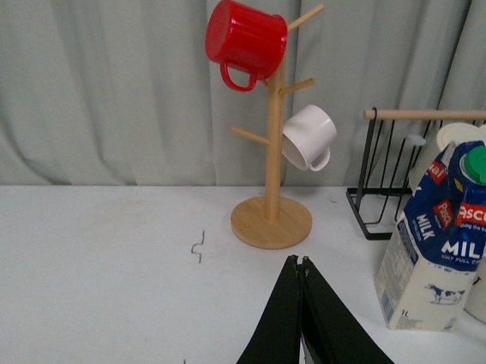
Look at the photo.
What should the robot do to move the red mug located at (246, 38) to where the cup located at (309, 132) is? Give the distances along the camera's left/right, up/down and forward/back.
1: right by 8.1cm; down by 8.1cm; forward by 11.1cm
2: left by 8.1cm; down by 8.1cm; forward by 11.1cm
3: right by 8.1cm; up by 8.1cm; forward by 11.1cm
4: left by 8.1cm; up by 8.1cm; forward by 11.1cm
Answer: 1: right by 8.1cm; down by 8.1cm; forward by 11.1cm
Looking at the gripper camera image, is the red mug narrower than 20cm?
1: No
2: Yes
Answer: 2: Yes
